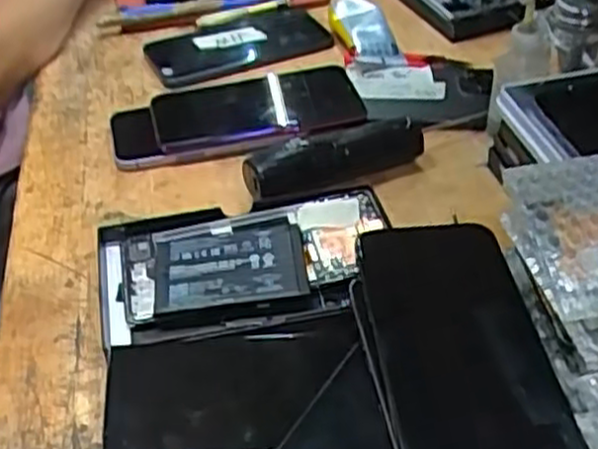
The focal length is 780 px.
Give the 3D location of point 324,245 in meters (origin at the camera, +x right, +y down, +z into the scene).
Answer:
(0.015, 0.012, 0.460)

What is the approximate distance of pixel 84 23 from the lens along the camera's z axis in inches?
26.28

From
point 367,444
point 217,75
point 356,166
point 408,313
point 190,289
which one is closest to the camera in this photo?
point 367,444

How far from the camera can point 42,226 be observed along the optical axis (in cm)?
49.7

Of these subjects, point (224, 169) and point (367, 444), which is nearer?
point (367, 444)

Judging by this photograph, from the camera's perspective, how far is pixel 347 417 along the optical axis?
0.362 metres

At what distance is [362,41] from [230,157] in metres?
0.145

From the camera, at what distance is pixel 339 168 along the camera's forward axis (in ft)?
1.690

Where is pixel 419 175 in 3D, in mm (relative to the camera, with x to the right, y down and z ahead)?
(81, -33, 529)

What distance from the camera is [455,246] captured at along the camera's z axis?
43.2cm

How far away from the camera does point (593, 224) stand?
35.5cm

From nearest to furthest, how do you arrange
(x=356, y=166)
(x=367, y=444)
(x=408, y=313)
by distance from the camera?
(x=367, y=444), (x=408, y=313), (x=356, y=166)

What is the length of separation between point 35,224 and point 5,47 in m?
0.282

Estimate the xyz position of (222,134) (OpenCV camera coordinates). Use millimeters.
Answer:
(-53, -62, 543)

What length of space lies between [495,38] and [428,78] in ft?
0.246

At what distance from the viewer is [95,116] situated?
1.914ft

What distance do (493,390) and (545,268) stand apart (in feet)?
0.221

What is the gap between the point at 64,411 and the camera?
0.400 meters

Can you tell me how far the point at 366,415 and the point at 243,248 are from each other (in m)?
0.138

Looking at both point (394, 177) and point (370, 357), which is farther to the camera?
point (394, 177)

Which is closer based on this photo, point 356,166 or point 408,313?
point 408,313

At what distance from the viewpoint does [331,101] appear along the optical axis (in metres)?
0.595

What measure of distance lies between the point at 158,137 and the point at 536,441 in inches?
12.67
